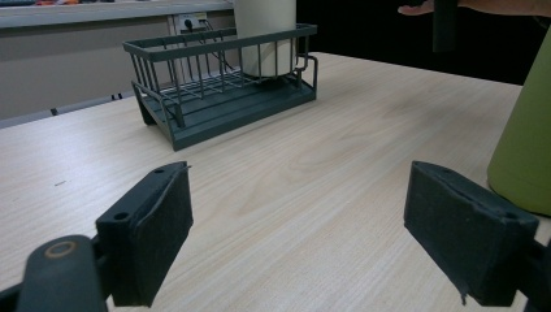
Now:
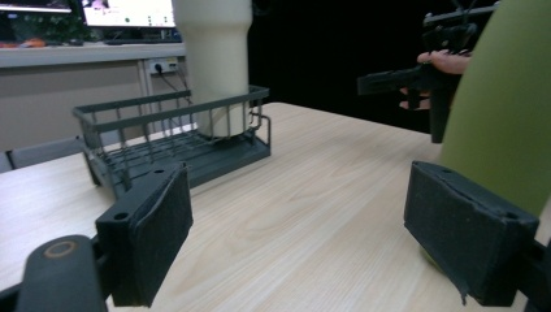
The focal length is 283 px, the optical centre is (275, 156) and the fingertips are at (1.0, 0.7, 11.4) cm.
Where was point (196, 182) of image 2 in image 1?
[245, 121]
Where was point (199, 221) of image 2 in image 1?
[251, 156]
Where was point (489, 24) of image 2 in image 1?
out of view
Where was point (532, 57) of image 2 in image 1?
out of view
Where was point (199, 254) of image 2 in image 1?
[255, 183]
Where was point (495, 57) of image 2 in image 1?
out of view
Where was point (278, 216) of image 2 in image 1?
[331, 152]
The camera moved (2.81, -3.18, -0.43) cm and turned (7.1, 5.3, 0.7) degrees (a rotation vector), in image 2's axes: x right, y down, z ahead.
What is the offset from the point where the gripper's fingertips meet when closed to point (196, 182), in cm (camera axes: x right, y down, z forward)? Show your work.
In image 1: (245, 121)
Lens distortion: small
Corrected for the turn = (245, 121) rotated by (-7.1, -5.3, -0.7) degrees = (218, 157)
Disparity in y = 157 - 182 = -25 px
Pixels from centre = 157 - 156 = 1 px
Depth = (focal length × move down - pixels from centre × move ahead) / disparity = (283 × (-3.18) - 1 × (-0.43)) / (-25) = (-899.94 - (-0.43)) / (-25) = -899.51 / (-25) = 36.0 cm
Right of the camera = (x - centre x) × depth / focal length = (196 - 275) × 36.0 / 283 = -10.0 cm
Down from the camera = (y - centre y) × depth / focal length = (182 - 156) × 36.0 / 283 = 3.3 cm
Offset = (right, down, depth) - fingertips = (-10.0, 3.3, 36.0) - (1.0, 0.7, 11.4) = (-11.0, 2.6, 24.6) cm
Between the fingers? no
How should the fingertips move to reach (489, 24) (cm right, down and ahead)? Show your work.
In image 1: out of view, so can't triangulate
Estimated depth ≈ 17.7 cm
Right of the camera ≈ 13.5 cm
Down from the camera ≈ -8.4 cm
Offset = (right, down, depth) - fingertips = (13.5, -8.4, 17.7) - (1.0, 0.7, 11.4) = (12.5, -9.1, 6.3) cm
Between the fingers? no
